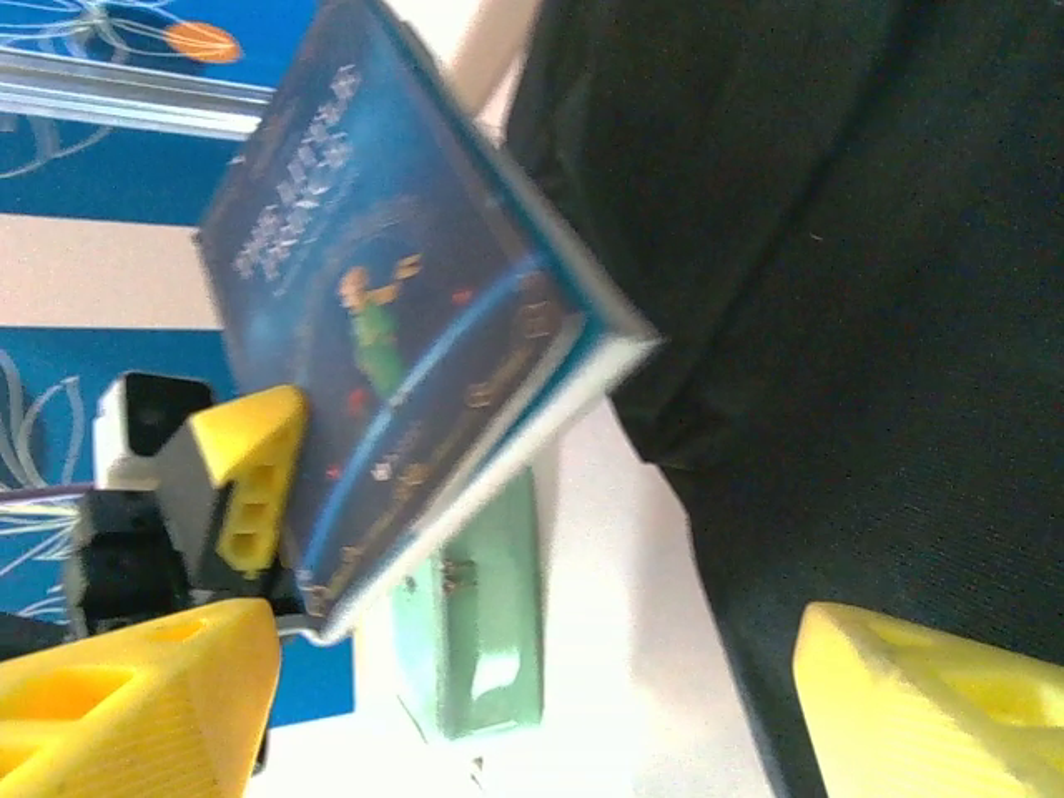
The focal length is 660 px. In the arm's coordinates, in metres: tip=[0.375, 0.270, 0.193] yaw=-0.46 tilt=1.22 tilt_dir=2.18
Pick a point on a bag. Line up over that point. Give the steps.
Bag: at (832, 250)
Where the gripper would land: (1055, 558)
Offset right in the picture ≈ -0.069 m
Offset up in the picture ≈ 0.083 m
Picture right, in the arm's axes = (cos(yaw), sin(yaw)) = (cos(-0.46), sin(-0.46)) = (0.896, -0.444)
Picture up, in the arm's axes = (-sin(yaw), cos(yaw)) = (0.444, 0.896)
Move = offset right · picture right + offset up · picture up = -0.069 · (0.896, -0.444) + 0.083 · (0.444, 0.896) = (-0.025, 0.105) m
New position = tip + move = (0.375, 0.270) + (-0.025, 0.105) = (0.350, 0.375) m
Length of the move = √((-0.025)² + 0.105²) = 0.108 m
Lined up to begin with (within 0.02 m)? 0.108 ≥ 0.02, so no
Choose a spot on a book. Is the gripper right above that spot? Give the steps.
Book: at (399, 333)
Where the gripper would land: (1055, 558)
Offset right in the picture ≈ -0.107 m
Offset up in the picture ≈ 0.054 m
Picture right, in the arm's axes = (cos(yaw), sin(yaw)) = (cos(-0.46), sin(-0.46)) = (0.896, -0.444)
Picture up, in the arm's axes = (-sin(yaw), cos(yaw)) = (0.444, 0.896)
Move = offset right · picture right + offset up · picture up = -0.107 · (0.896, -0.444) + 0.054 · (0.444, 0.896) = (-0.072, 0.096) m
New position = tip + move = (0.375, 0.270) + (-0.072, 0.096) = (0.303, 0.366) m
Length of the move = √((-0.072)² + 0.096²) = 0.120 m
Lined up (within 0.02 m)? 0.120 ≥ 0.02, so no
